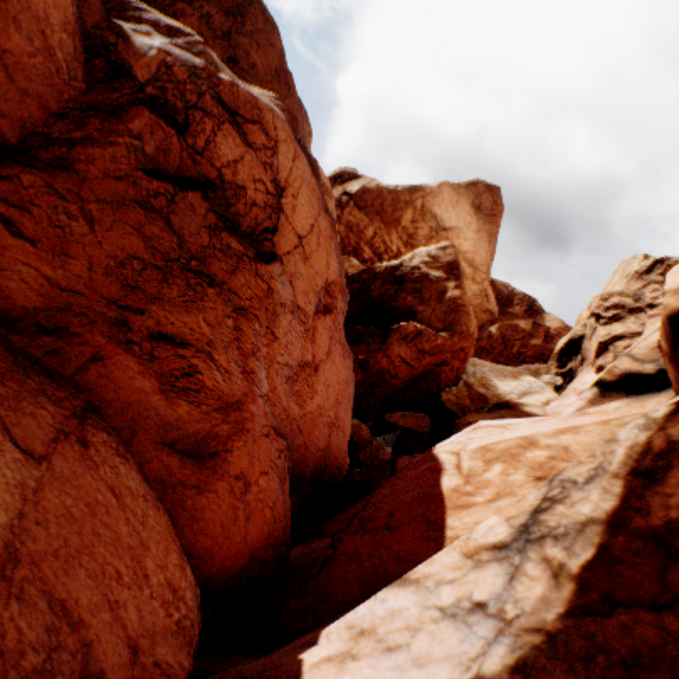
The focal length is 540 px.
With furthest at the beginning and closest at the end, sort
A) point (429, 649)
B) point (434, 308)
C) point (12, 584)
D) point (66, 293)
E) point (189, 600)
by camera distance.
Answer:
point (434, 308), point (66, 293), point (189, 600), point (429, 649), point (12, 584)

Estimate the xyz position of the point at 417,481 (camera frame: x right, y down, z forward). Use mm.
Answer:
(1939, 3638, 13393)

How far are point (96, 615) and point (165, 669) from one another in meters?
1.35

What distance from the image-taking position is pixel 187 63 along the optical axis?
1726cm

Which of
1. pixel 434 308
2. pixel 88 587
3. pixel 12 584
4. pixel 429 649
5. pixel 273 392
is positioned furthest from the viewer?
pixel 434 308

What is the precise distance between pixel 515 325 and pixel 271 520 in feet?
150

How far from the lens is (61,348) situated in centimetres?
868

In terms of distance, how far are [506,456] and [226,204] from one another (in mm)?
10594

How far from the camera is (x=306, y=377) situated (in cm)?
1620

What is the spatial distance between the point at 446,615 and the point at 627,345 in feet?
104

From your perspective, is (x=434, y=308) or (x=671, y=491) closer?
(x=671, y=491)

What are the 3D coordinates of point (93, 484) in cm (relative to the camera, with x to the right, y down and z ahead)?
(-347, 206, 716)

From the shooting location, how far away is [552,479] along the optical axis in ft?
26.7

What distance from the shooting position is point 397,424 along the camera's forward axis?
40.4m

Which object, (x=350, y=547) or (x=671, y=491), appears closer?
(x=671, y=491)

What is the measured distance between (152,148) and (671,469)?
45.8 feet

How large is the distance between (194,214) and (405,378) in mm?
23266

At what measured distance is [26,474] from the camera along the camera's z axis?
19.9ft

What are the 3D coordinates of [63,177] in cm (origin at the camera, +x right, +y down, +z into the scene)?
(-627, -359, 1224)

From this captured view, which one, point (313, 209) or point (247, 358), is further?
point (313, 209)

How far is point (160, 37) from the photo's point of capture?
57.7 ft

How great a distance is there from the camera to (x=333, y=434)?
18.5 meters

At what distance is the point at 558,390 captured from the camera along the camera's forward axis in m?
39.8
